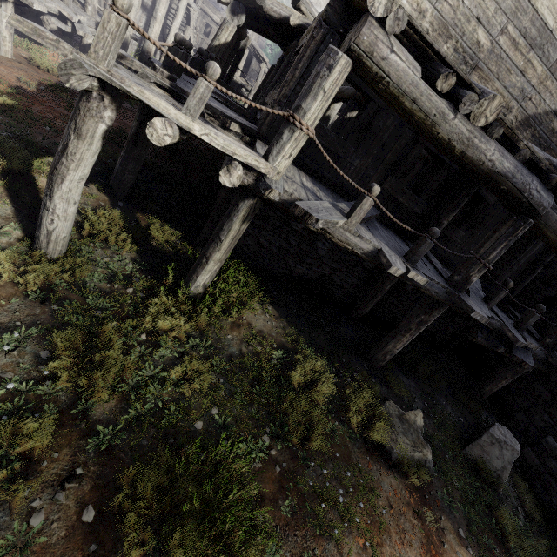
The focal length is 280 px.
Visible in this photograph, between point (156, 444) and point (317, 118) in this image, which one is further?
point (317, 118)

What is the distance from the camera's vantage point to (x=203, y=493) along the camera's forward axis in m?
3.03

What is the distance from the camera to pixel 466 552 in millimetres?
4184

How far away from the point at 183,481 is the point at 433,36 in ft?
28.3

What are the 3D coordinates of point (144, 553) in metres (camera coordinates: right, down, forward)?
(-1.25, 2.56, 2.58)

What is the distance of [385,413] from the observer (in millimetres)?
5316

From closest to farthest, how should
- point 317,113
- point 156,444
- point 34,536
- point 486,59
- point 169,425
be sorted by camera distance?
point 34,536 → point 156,444 → point 169,425 → point 317,113 → point 486,59

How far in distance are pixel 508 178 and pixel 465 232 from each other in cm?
362

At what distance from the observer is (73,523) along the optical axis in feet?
8.38

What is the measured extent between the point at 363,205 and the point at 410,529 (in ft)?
15.9

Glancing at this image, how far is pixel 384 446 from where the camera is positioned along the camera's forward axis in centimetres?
488

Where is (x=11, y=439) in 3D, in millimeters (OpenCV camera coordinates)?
(-2497, 1511, 2607)

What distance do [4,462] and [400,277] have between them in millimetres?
5844

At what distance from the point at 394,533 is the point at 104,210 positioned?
7432mm

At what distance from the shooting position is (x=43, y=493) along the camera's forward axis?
8.57 ft

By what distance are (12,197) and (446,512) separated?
889 centimetres

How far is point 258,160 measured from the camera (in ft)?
12.8

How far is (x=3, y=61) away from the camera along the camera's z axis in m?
7.88

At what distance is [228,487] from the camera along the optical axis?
3.12 m

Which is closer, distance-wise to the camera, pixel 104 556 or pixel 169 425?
pixel 104 556

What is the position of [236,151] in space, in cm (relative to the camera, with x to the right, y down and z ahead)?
(-58, -173, 380)

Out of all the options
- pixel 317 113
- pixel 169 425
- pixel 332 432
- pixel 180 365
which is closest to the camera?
pixel 169 425

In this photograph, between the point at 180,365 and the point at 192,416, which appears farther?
the point at 180,365
